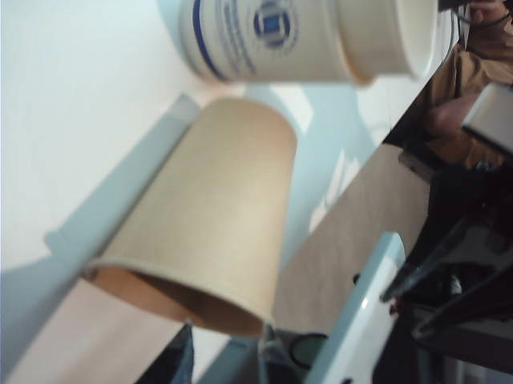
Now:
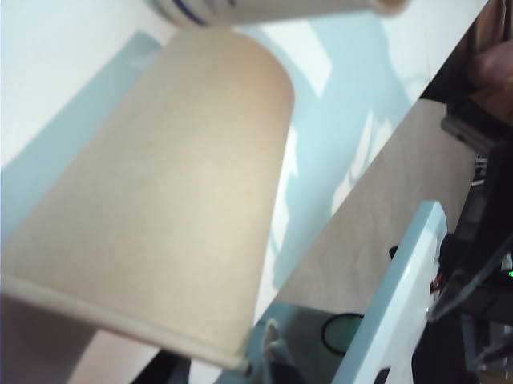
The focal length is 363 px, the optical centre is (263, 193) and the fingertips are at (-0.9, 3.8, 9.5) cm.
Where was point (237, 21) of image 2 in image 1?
[253, 81]
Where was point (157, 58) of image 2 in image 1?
[199, 119]
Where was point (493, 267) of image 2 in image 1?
[432, 266]
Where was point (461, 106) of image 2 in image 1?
[414, 144]
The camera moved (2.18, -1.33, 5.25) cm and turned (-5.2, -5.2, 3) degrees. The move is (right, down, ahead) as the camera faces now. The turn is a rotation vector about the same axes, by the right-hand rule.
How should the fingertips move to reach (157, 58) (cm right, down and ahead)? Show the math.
Same point in image 1: (199, 119)
Lens distortion: small
With the camera's turn undone = (199, 119) rotated by (5.2, 5.2, -3) degrees = (227, 88)
Shift in x = 227 - 157 = 70 px
Pixels from centre = 227 - 263 = -36 px
Depth = (focal length * move right - pixels from centre * move ahead) / shift = (363 * 2.18 - (-36) * 5.25) / 70 = (791.34 - (-189)) / 70 = 980.34 / 70 = 14.0 cm
Right of the camera = (x - centre x) * depth / focal length = (157 - 263) * 14.0 / 363 = -4.1 cm
Down from the camera = (y - centre y) * depth / focal length = (58 - 193) * 14.0 / 363 = -5.2 cm
From the fingertips = (right, down, depth) - fingertips = (-4.1, -5.2, 14.0) - (-0.9, 3.8, 9.5) = (-3.2, -9.0, 4.5) cm
If I closed now, would that point be between the fingertips? no
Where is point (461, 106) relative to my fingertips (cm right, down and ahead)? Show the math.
Same point in image 1: (414, 144)
Lens distortion: small, but the parallax is too slight for a reliable depth
Estimated depth ≈ 20.6 cm
Right of the camera = (x - centre x) * depth / focal length = (461 - 263) * 20.6 / 363 = 11.2 cm
Down from the camera = (y - centre y) * depth / focal length = (106 - 193) * 20.6 / 363 = -4.9 cm
From the fingertips = (right, down, depth) - fingertips = (11.2, -4.9, 20.6) - (-0.9, 3.8, 9.5) = (12.1, -8.7, 11.1) cm
If I closed now, would that point be between the fingertips? no
